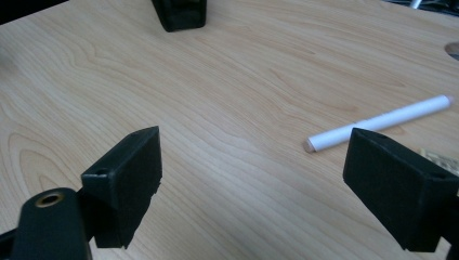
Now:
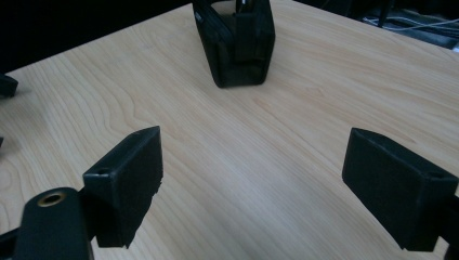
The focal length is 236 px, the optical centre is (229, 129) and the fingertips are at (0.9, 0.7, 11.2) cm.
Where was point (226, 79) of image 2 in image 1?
[172, 23]
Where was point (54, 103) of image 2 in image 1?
[22, 53]
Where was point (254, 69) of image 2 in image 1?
[194, 14]
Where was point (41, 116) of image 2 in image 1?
[11, 62]
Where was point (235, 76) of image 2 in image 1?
[179, 20]
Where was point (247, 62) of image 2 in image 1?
[185, 6]
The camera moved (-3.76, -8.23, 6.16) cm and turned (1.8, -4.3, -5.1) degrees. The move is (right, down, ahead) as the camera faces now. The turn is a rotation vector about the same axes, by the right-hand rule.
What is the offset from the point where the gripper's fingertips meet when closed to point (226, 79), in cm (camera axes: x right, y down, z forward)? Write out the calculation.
In image 1: (172, 23)
Lens distortion: small
Without the rotation = (172, 23) rotated by (-1.8, 4.3, 5.1) degrees = (200, 29)
Shift in y = 29 - 79 = -50 px
Pixels from centre = 29 - 129 = -100 px
Depth = (focal length * move down - pixels from centre * move ahead) / shift = (236 * (-8.23) - (-100) * 6.16) / (-50) = (-1942.28 - (-616)) / (-50) = -1326.28 / (-50) = 26.5 cm
Right of the camera = (x - centre x) * depth / focal length = (226 - 229) * 26.5 / 236 = -0.3 cm
Down from the camera = (y - centre y) * depth / focal length = (79 - 129) * 26.5 / 236 = -5.6 cm
Offset = (right, down, depth) - fingertips = (-0.3, -5.6, 26.5) - (0.9, 0.7, 11.2) = (-1.2, -6.3, 15.3) cm
Between the fingers? no
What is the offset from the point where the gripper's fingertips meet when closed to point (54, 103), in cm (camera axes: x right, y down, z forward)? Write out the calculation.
In image 1: (22, 53)
Lens distortion: small
Without the rotation = (22, 53) rotated by (-1.8, 4.3, 5.1) degrees = (60, 49)
Shift in y = 49 - 103 = -54 px
Pixels from centre = 49 - 129 = -80 px
Depth = (focal length * move down - pixels from centre * move ahead) / shift = (236 * (-8.23) - (-80) * 6.16) / (-54) = (-1942.28 - (-492.8)) / (-54) = -1449.48 / (-54) = 26.8 cm
Right of the camera: about -20.0 cm
Down from the camera: about -3.0 cm
Offset = (right, down, depth) - fingertips = (-20.0, -3.0, 26.8) - (0.9, 0.7, 11.2) = (-20.9, -3.7, 15.6) cm
Between the fingers? no
